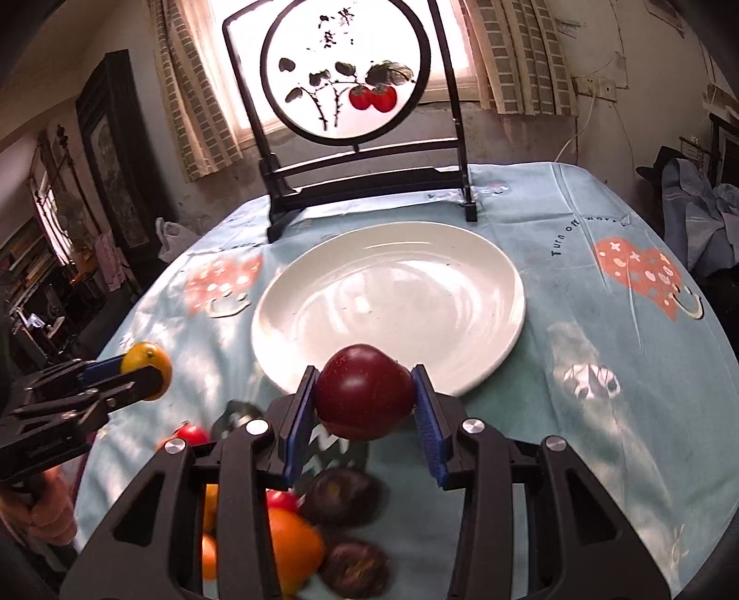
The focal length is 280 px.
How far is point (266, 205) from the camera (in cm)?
65.6
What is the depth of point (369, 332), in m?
0.261
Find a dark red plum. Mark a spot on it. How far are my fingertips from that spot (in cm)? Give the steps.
Where the fingertips would meet: at (368, 379), depth ≈ 12.9 cm
Dark red plum: at (364, 393), depth ≈ 9.6 cm
Ahead = object depth - fingertip depth = 9.6 - 12.9 = -3.3 cm
Right of the fingertips ≈ -0.2 cm
Down from the fingertips ≈ -0.4 cm
Distance = sqrt(ahead^2 + right^2 + down^2) = sqrt((-3.3)^2 + (-0.2)^2 + (-0.4)^2) = 3.3 cm
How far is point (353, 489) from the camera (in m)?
0.144
